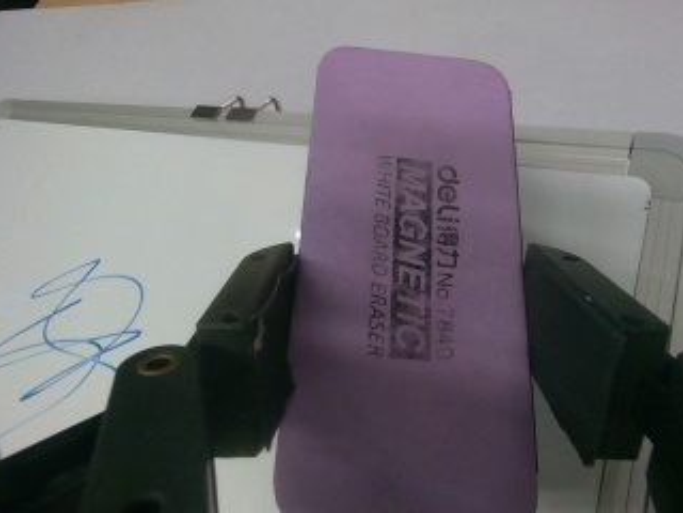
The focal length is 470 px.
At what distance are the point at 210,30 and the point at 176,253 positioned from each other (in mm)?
176

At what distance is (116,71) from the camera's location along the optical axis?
0.335 m

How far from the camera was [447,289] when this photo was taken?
91 mm

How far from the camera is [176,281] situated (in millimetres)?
210

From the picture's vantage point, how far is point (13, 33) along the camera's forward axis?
1.464 feet

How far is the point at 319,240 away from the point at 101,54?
1.141 feet

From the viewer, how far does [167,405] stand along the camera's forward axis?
5.9 cm

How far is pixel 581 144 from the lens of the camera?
162 mm

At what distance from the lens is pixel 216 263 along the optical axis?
20.5 cm

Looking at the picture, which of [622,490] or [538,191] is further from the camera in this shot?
[538,191]

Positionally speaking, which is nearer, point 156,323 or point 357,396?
point 357,396

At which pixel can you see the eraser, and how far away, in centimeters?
(408, 289), 9.1 centimeters

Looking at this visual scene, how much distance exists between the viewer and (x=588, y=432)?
7.3 cm

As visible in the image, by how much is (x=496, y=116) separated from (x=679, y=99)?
0.113 metres

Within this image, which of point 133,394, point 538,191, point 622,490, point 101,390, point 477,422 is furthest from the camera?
point 101,390

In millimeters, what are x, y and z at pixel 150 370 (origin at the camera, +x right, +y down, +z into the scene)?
(-27, 16, 67)

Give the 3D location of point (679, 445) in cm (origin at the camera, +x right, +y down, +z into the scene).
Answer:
(4.4, 2.5, 5.8)

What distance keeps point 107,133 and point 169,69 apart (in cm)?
6.2
